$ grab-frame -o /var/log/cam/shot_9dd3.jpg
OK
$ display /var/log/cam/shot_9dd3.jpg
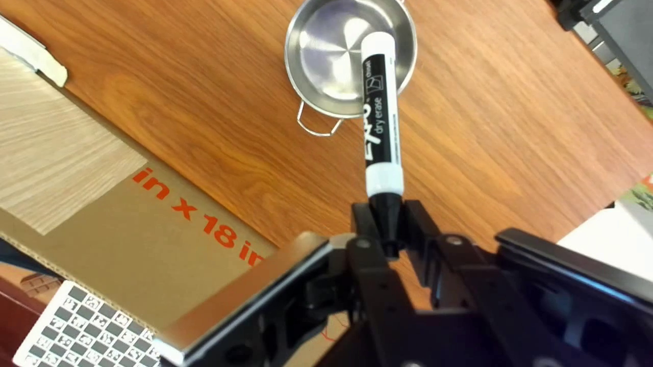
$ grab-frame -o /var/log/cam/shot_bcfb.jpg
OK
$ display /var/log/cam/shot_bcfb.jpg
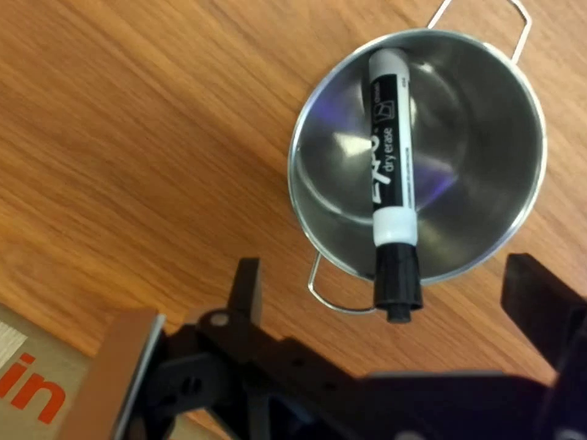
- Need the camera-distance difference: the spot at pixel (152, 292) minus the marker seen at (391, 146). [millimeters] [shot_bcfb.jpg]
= 77
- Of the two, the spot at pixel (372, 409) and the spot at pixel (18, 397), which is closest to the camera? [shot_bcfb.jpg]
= spot at pixel (372, 409)
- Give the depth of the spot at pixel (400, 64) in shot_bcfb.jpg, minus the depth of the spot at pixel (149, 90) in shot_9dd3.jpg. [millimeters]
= -161
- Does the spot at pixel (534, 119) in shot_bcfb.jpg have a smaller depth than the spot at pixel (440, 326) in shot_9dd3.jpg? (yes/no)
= no
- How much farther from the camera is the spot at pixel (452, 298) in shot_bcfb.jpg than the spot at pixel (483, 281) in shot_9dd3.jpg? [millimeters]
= 168
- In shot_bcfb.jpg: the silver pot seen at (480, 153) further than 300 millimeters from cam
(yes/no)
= no
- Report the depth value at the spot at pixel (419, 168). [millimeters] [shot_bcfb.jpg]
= 233
